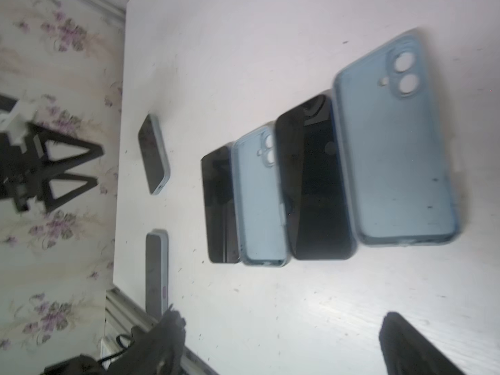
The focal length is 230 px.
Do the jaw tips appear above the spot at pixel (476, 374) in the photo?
yep
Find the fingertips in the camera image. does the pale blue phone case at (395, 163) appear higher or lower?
higher
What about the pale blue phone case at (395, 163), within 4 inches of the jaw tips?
nope
